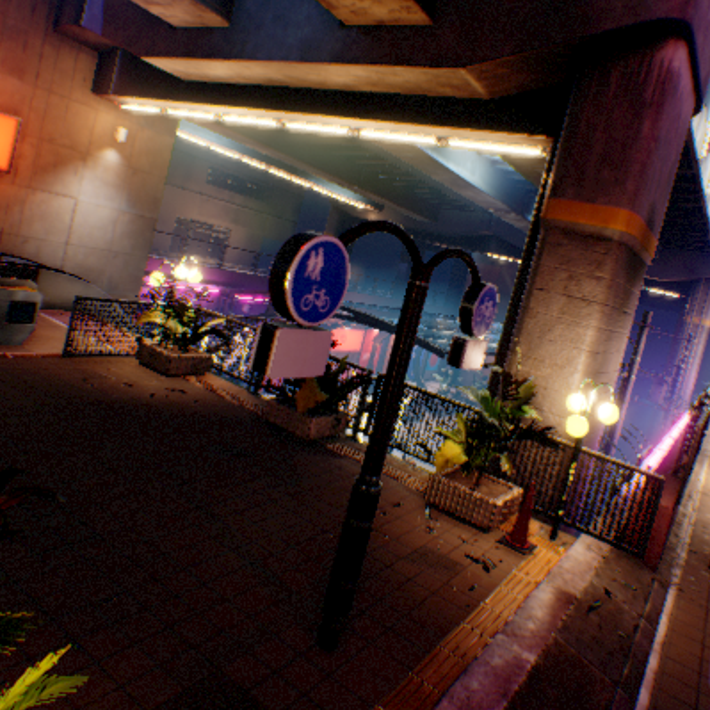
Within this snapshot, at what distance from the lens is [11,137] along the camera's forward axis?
16.9 meters

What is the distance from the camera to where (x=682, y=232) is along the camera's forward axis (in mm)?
29672

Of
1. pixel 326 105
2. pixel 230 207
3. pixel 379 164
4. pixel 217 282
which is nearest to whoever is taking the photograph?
pixel 326 105

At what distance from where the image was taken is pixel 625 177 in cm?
842

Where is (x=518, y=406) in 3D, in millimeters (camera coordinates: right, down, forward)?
(2400, 710, 8167)

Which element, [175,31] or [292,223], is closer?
[175,31]

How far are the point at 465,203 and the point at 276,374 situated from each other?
4004 cm

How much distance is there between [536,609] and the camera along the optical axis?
19.8ft

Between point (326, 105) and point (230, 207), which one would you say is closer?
point (326, 105)

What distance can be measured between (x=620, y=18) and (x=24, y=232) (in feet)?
57.7

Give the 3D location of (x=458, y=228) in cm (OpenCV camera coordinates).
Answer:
(834, -1021, 4396)

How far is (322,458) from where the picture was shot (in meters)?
9.15

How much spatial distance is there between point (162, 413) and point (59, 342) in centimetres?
424

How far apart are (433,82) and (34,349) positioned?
913cm

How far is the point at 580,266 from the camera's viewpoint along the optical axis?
8951mm

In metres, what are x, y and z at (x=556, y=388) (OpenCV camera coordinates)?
(3.35, 0.52, 9.22)

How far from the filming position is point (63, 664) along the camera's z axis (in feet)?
13.9

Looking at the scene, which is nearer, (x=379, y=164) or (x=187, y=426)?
(x=187, y=426)

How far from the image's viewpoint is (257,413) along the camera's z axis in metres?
10.6

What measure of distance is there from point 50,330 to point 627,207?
39.3 ft

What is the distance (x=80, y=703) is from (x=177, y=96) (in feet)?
51.5

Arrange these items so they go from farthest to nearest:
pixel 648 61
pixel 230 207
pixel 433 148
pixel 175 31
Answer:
pixel 230 207 → pixel 433 148 → pixel 175 31 → pixel 648 61

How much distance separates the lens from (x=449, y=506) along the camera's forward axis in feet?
26.3
